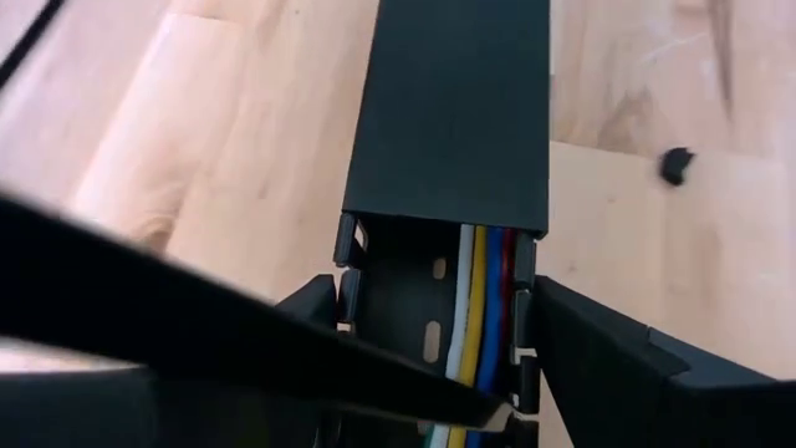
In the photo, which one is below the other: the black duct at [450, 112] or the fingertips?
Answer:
the fingertips
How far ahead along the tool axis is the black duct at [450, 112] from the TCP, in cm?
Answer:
roughly 1.2 centimetres
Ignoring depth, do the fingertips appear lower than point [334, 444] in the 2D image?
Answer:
no
